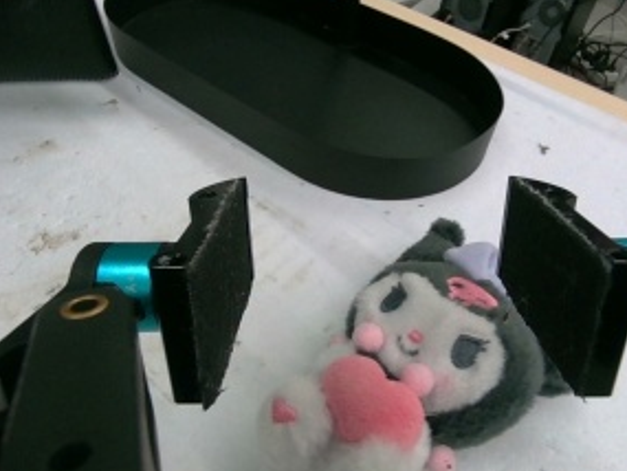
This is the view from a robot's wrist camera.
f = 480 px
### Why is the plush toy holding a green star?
It isn't a green star; the plush toy has a pink heart in front of it.

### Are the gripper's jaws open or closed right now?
The gripper's jaws are open, with a wide gap between them.

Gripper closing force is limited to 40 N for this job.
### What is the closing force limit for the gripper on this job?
The gripper's closing force is limited to 40 N.

### Of the point at (566, 243) and the tray at (313, 75), which lies nearer to the camera?
point at (566, 243)

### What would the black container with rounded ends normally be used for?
Holding or carrying items

